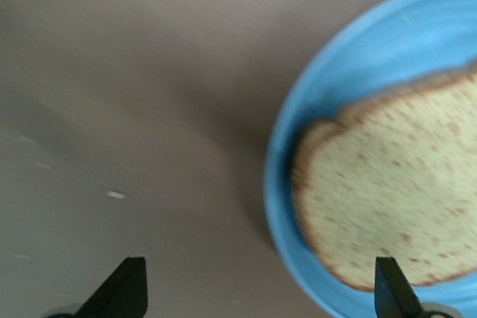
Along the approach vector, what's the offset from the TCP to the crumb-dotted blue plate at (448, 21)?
0.026 m.

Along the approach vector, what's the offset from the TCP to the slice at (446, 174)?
0.028 m.

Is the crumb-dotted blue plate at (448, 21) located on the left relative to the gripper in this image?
No.

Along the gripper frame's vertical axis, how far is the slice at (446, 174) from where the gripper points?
Up by 0.032 m.

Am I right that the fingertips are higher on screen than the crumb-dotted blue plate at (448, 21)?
No.

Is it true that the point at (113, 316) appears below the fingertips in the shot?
Yes.

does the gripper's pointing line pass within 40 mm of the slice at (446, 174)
No.

